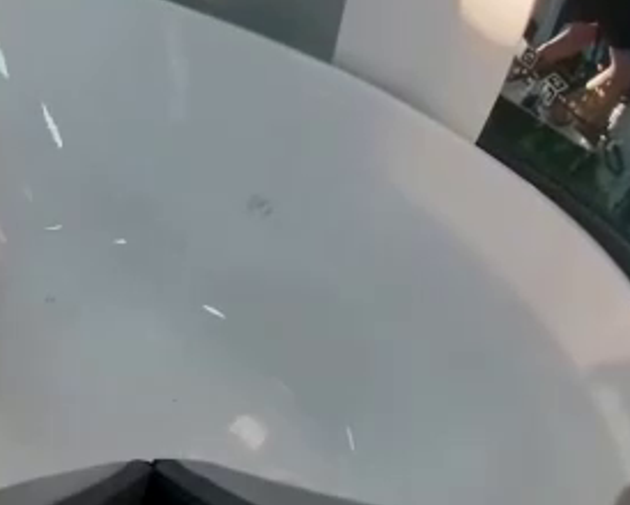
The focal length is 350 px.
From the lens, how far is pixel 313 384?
551 millimetres

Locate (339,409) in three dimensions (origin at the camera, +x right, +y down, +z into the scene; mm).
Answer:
(50, 242, 539)

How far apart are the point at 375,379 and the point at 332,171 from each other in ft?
0.981

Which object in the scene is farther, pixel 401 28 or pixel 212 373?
pixel 212 373

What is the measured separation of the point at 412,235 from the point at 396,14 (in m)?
0.259

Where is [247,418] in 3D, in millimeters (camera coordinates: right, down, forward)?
(-90, 258, 502)

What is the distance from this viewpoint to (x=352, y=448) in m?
0.521

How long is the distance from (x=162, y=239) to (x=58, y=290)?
224 millimetres

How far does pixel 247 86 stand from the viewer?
0.469 meters

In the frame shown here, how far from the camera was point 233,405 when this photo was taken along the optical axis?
508 mm

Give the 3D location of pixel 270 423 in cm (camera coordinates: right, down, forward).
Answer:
(-5.5, 26.5, 51.1)

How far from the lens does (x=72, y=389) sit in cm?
41.9

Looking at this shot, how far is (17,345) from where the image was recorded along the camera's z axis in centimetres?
41.8

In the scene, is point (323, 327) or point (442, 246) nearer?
point (442, 246)

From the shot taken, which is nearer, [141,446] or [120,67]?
[141,446]

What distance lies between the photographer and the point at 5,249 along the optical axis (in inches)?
19.21

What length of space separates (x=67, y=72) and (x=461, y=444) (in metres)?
0.853

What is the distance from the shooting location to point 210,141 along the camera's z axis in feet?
1.685

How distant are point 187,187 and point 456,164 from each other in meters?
0.386

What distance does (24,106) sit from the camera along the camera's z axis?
0.463 meters

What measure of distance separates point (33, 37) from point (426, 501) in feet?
3.240
